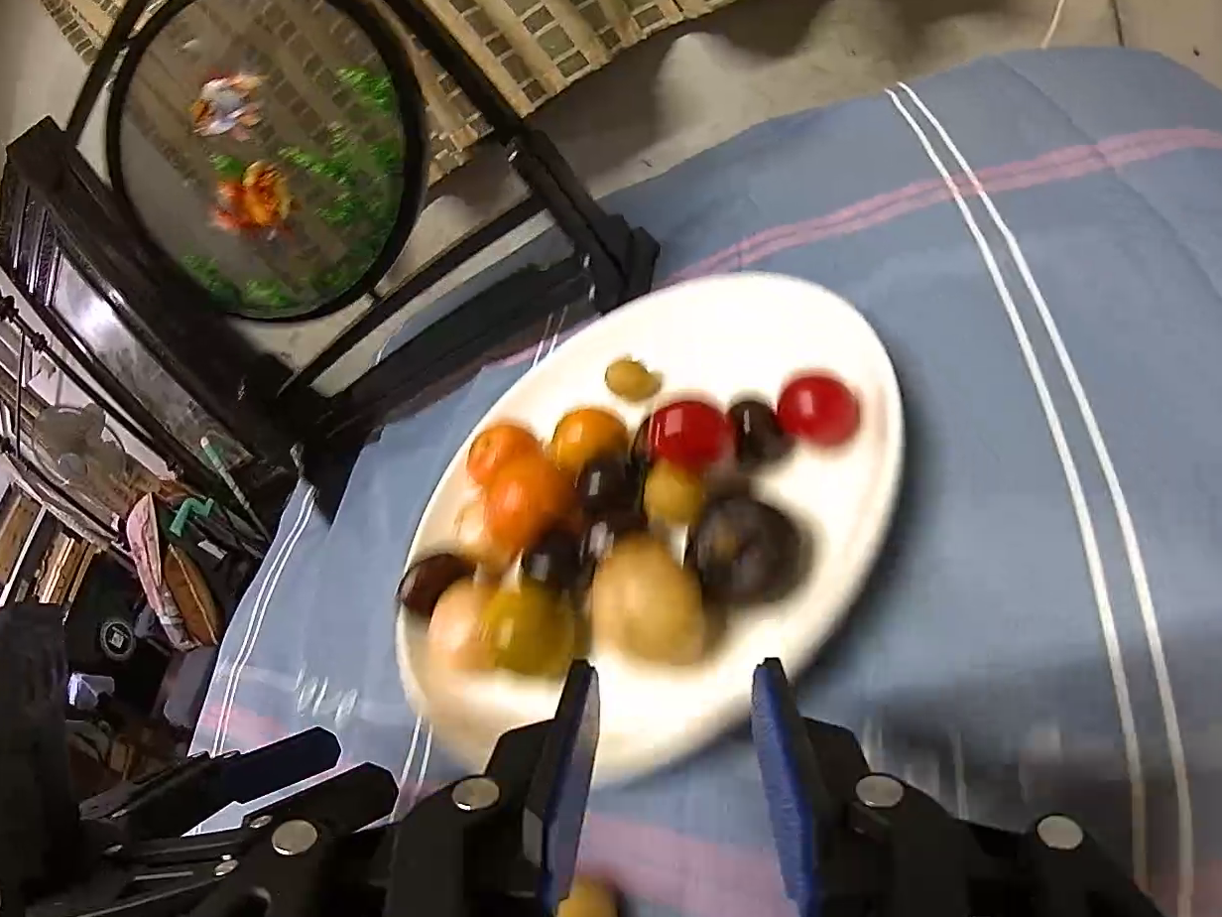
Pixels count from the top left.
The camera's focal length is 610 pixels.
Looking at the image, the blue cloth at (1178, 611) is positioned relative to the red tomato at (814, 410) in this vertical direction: down.
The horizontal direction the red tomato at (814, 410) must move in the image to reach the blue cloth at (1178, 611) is right.
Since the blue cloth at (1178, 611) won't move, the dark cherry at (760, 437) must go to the right in the image to meet it.
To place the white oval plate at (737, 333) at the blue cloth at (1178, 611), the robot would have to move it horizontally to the right in the image.
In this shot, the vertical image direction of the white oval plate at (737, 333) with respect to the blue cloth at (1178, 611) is up.
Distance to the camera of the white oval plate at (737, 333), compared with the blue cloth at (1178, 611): farther.
